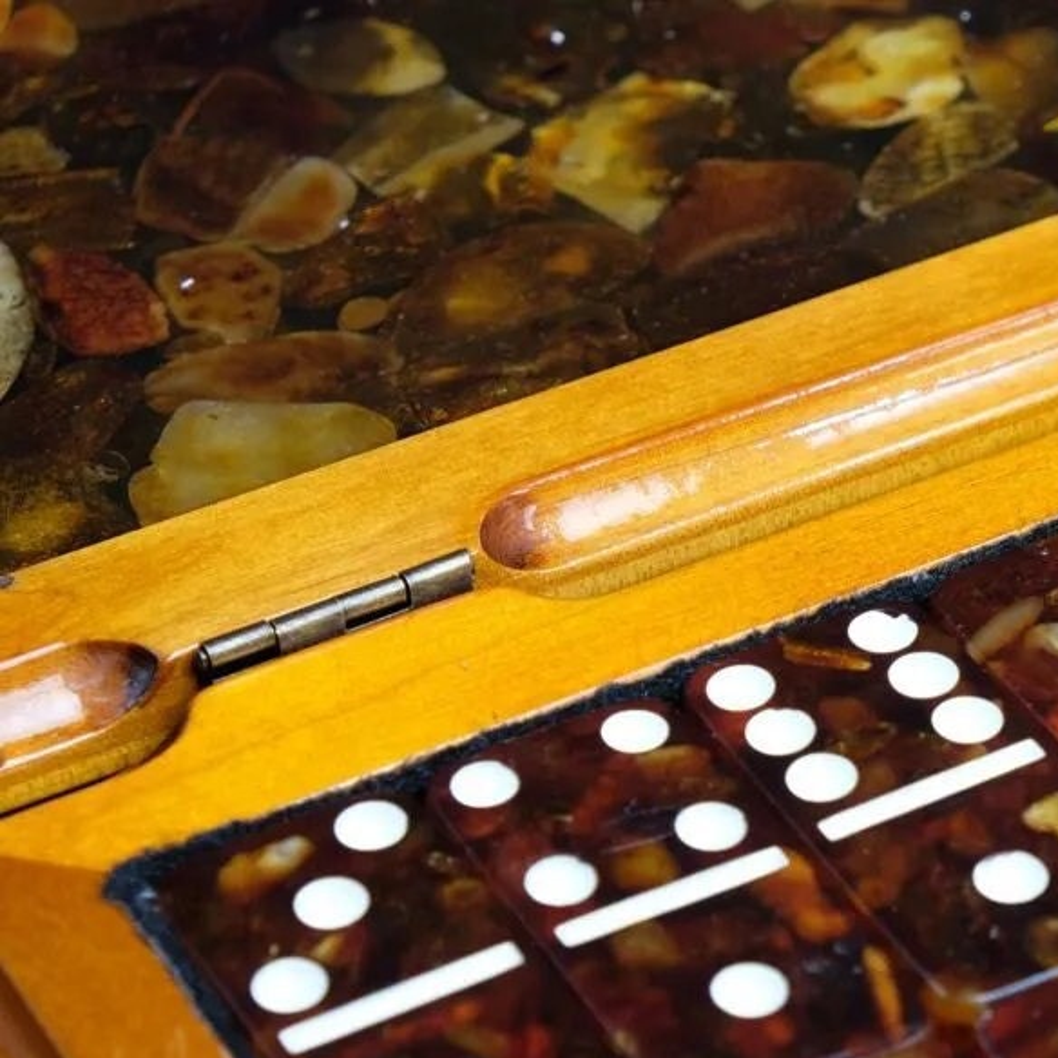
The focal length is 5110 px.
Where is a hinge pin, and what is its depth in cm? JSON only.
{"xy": [334, 615], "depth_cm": 44.9}
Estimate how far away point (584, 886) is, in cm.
42.8
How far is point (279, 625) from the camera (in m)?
0.448
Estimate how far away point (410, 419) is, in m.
0.478
